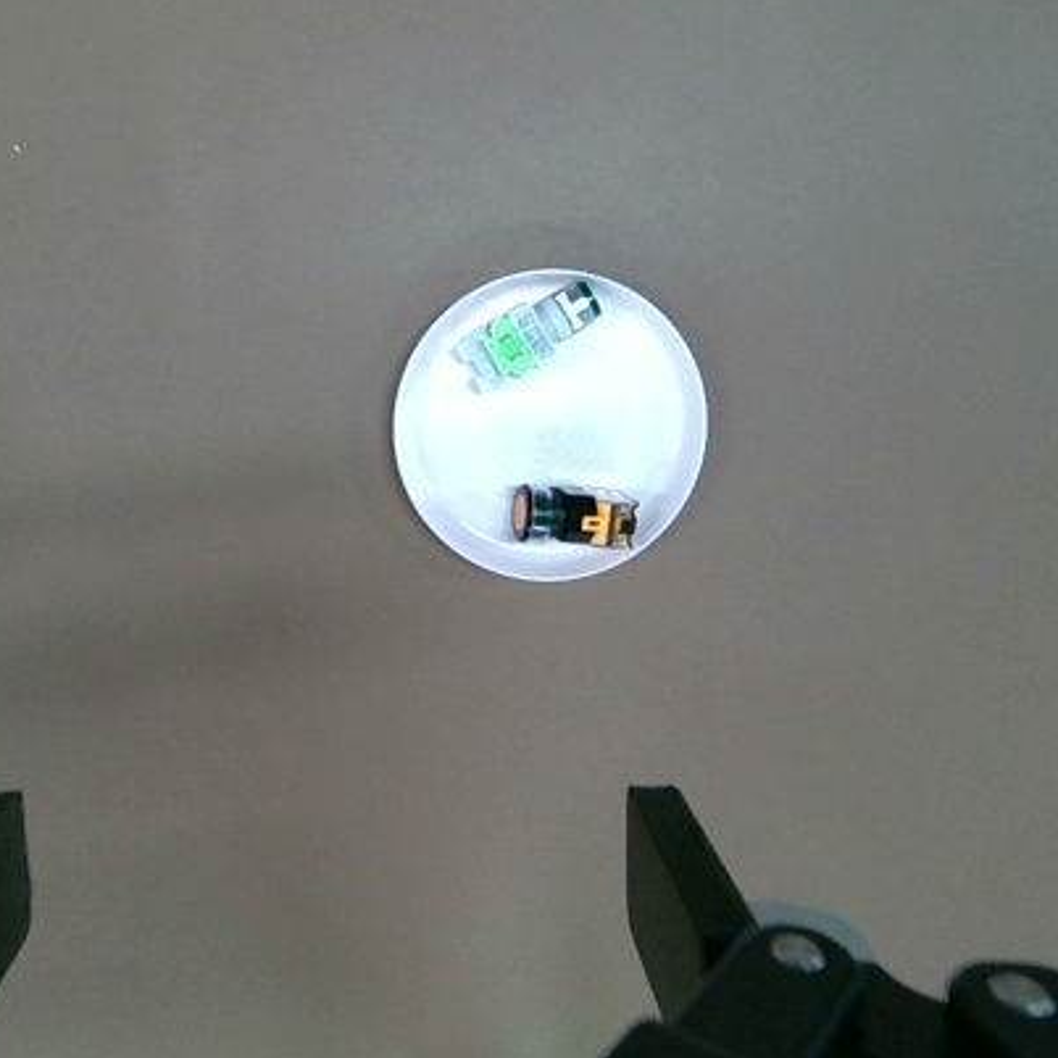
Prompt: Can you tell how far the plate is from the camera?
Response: 613 millimeters

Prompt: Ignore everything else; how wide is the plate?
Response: 186 millimeters

